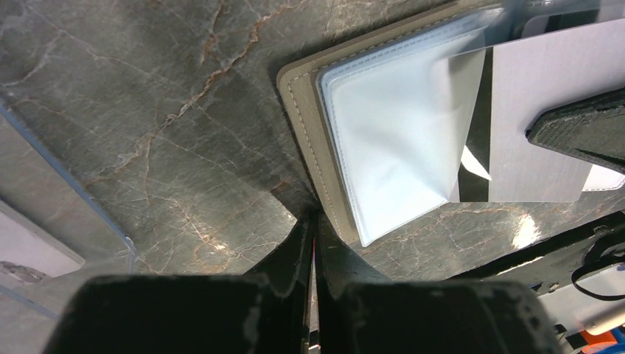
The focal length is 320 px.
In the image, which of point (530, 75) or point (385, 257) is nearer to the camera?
point (530, 75)

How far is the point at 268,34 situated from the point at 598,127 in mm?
107

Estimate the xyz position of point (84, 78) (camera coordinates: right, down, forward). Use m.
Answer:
(-0.061, -0.026, 0.083)

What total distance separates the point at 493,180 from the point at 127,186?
0.483 feet

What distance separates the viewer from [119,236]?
0.412 feet

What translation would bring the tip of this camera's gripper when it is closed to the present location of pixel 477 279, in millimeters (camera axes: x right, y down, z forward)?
(141, 69, 127)

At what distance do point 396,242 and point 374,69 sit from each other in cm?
11.9

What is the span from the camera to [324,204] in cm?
14.1

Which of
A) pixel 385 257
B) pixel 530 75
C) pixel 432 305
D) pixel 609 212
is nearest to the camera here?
pixel 432 305

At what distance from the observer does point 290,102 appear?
102mm

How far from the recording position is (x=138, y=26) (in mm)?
78

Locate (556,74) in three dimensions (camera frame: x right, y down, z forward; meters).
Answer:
(0.076, -0.033, 0.101)

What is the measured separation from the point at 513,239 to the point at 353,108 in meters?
0.20

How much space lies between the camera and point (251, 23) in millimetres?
84

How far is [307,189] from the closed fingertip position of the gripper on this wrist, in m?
0.02

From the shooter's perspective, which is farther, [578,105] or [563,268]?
[563,268]

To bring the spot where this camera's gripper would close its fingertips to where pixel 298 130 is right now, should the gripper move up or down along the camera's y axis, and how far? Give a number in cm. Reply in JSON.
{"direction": "up", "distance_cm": 3.5}

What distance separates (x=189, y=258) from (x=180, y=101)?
0.08 m

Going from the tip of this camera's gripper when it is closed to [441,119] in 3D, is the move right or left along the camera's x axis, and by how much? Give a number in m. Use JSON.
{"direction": "right", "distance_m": 0.048}

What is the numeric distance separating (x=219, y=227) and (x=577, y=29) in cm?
14.2

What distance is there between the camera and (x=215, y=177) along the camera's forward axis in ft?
0.39

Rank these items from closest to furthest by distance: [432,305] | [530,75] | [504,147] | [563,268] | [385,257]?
[432,305]
[530,75]
[504,147]
[385,257]
[563,268]

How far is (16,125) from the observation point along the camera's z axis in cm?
8.7

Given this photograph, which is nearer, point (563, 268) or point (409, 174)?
point (409, 174)

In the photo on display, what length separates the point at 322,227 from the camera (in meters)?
0.12

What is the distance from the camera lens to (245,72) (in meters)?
0.09

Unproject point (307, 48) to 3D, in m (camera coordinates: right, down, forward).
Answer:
(-0.003, -0.038, 0.093)
